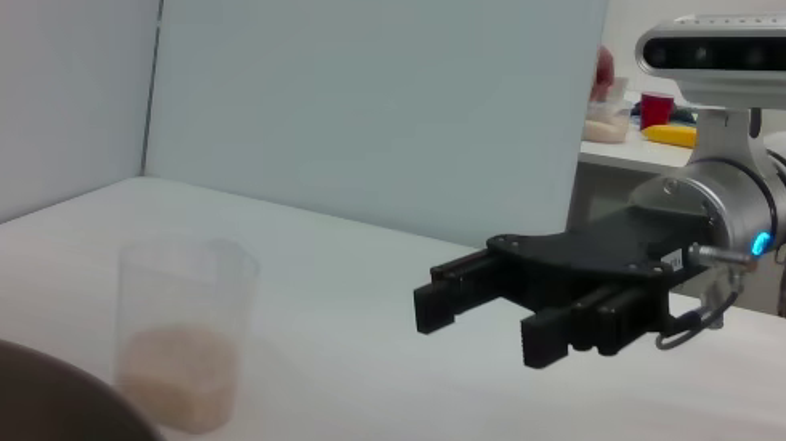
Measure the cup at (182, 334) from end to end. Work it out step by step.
Physical size ≈ 9.9 cm
Edges: (175, 427), (191, 238)
Size in pixels = √((191 − 175)² + (427 − 238)²) = 190 px
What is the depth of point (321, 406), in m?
0.522
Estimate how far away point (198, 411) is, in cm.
47.4
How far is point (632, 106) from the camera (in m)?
2.268
